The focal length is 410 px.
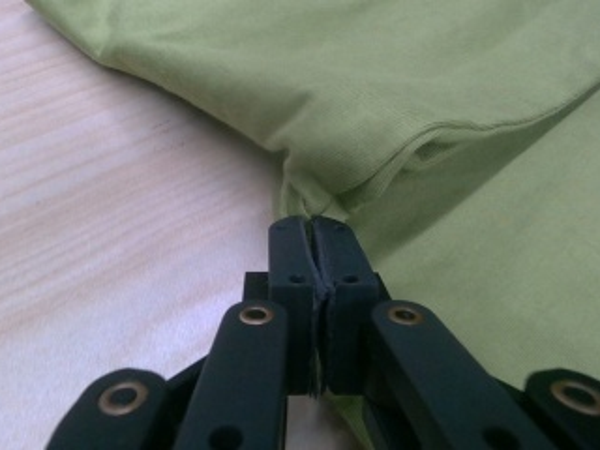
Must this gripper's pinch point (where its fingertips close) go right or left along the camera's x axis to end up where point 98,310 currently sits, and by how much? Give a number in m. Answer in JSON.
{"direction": "left", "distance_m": 0.054}

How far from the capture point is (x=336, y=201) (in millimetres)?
99

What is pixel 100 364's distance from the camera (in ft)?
0.32

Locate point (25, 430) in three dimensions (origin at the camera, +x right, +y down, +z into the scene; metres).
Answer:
(-0.064, 0.048, 0.090)

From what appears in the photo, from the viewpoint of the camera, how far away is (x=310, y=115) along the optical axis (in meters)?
0.09

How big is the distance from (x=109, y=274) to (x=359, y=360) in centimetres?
7.2

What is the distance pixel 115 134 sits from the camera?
0.13 metres

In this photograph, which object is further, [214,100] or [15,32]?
[15,32]

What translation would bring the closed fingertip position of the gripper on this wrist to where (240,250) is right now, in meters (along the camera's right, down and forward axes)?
(-0.018, 0.000, 0.004)

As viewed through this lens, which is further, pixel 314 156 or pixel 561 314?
pixel 561 314

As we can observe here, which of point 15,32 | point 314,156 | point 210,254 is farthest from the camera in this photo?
point 15,32

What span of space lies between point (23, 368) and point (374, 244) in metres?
0.09

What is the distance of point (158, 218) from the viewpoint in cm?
11.8

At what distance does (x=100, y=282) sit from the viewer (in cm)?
10.8

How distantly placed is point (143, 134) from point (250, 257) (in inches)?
2.22

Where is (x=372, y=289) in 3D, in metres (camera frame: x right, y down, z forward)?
(0.013, 0.012, 0.074)

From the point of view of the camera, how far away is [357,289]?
7.4 centimetres

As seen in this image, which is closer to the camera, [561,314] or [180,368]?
[180,368]

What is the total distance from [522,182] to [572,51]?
84 millimetres

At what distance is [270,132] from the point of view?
99 mm

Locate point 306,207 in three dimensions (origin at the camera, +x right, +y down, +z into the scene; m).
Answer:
(0.001, -0.004, 0.101)

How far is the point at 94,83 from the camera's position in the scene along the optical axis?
139 mm

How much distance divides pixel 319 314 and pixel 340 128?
0.04 m

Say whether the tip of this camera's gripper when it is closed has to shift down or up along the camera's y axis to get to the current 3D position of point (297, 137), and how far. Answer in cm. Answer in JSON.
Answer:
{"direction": "up", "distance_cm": 2.8}

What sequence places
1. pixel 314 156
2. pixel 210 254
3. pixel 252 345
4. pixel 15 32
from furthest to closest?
pixel 15 32
pixel 210 254
pixel 314 156
pixel 252 345

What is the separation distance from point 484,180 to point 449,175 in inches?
0.62

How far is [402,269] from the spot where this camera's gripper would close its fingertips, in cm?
2.7
